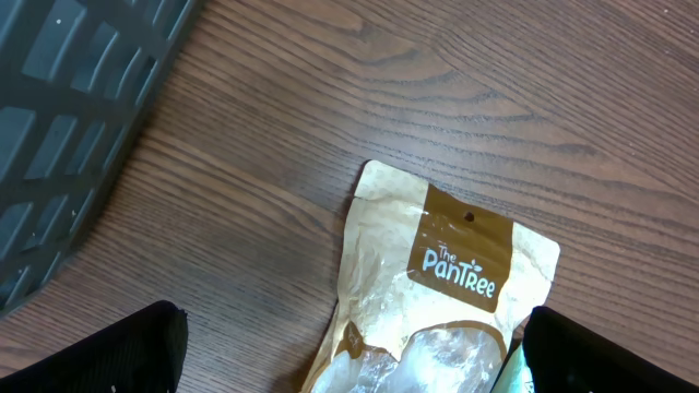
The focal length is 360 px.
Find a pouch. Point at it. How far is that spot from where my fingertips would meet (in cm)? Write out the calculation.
Where the fingertips would meet: at (346, 323), depth ≈ 9.5 cm
Pouch: at (438, 295), depth ≈ 21.4 cm
Ahead = object depth − fingertip depth = 21.4 − 9.5 = 11.9 cm
Right of the fingertips ≈ 5.4 cm
Down from the fingertips ≈ 2.5 cm
Straight-line distance = √(ahead² + right² + down²) = √(11.9² + 5.4² + 2.5²) = 13.3 cm
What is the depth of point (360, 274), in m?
0.21
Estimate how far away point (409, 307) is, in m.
0.21
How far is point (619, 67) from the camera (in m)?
0.25
